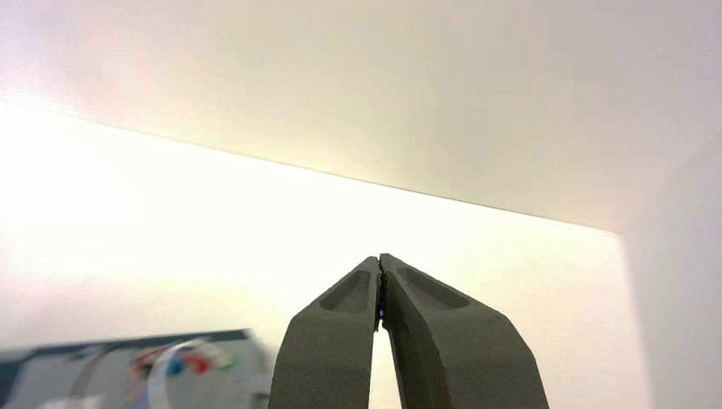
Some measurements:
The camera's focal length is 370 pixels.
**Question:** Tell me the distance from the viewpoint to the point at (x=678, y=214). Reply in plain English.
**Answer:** The distance from the camera to the point at (x=678, y=214) is 46.3 centimetres.

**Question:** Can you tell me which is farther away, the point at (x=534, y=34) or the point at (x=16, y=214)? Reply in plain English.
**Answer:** In this photo, of the point at (x=534, y=34) and the point at (x=16, y=214), the more distant one is the point at (x=16, y=214).

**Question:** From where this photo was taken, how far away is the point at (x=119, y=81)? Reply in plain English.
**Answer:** The point at (x=119, y=81) lies at roughly 52.8 centimetres from the camera.

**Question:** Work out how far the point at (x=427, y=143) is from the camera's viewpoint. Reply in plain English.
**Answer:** In this image, the depth of the point at (x=427, y=143) is roughly 47.5 centimetres.

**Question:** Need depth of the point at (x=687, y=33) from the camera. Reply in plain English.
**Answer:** From where the picture was taken, the point at (x=687, y=33) is about 32.5 centimetres away.

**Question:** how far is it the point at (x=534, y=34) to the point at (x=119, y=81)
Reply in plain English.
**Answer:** The actual distance between the point at (x=534, y=34) and the point at (x=119, y=81) is close to 55.0 centimetres.

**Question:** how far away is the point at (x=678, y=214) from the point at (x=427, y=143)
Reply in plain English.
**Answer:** Between the point at (x=427, y=143) and the point at (x=678, y=214), the distance is 32.7 centimetres.

